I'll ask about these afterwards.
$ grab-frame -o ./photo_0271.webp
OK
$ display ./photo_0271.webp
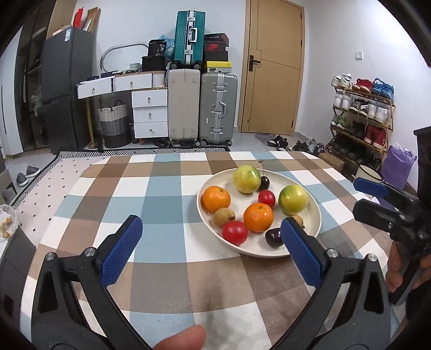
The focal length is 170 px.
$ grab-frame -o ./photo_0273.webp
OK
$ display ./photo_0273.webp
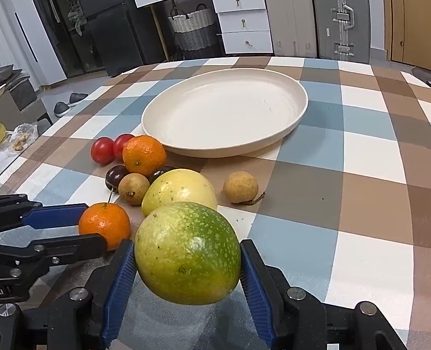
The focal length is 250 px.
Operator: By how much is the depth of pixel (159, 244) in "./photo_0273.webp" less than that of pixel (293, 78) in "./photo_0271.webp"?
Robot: 2.12m
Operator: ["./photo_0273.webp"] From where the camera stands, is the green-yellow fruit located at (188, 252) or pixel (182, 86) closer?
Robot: the green-yellow fruit located at (188, 252)
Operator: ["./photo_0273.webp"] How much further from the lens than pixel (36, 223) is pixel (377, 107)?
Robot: roughly 0.15m
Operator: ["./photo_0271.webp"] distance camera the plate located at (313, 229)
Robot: roughly 0.26m
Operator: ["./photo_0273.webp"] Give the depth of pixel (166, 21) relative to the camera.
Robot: roughly 2.09m
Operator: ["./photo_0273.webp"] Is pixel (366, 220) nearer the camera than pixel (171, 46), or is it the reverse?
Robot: pixel (366, 220)
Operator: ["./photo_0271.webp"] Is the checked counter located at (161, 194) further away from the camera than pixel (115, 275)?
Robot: yes
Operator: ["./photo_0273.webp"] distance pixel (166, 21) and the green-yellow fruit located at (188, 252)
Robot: roughly 2.55m
